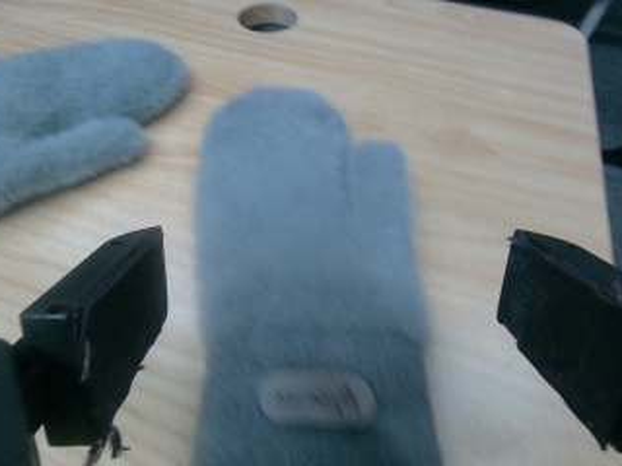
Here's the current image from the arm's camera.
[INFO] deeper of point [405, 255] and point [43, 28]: point [43, 28]
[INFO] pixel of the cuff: [317, 358]
